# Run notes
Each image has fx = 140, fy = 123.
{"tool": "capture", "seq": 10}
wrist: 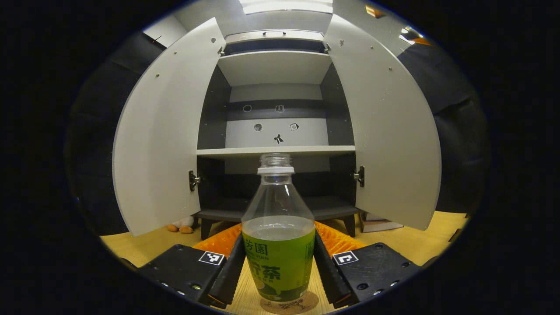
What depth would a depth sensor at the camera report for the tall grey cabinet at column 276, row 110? Roughly 0.619 m
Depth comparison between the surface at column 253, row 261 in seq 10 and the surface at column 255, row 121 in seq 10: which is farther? The surface at column 255, row 121 in seq 10
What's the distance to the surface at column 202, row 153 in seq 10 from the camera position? Roughly 0.336 m
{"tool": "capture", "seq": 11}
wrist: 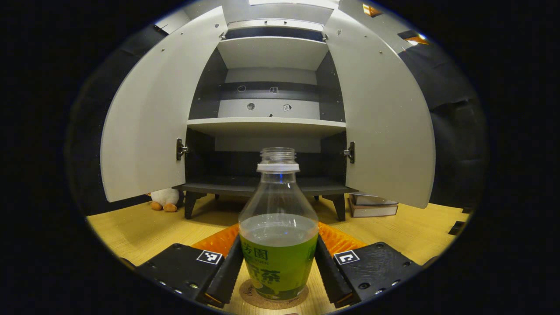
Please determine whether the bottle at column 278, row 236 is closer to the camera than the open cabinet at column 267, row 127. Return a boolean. True
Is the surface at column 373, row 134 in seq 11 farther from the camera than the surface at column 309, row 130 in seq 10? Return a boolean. False
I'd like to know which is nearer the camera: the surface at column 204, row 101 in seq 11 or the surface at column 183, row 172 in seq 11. The surface at column 183, row 172 in seq 11
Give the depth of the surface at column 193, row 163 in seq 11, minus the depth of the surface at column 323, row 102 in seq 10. -0.250 m
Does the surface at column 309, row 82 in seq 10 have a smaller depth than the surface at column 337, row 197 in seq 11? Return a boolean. False
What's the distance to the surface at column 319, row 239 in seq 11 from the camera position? Roughly 0.102 m
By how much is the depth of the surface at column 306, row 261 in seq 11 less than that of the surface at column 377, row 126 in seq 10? 0.167 m
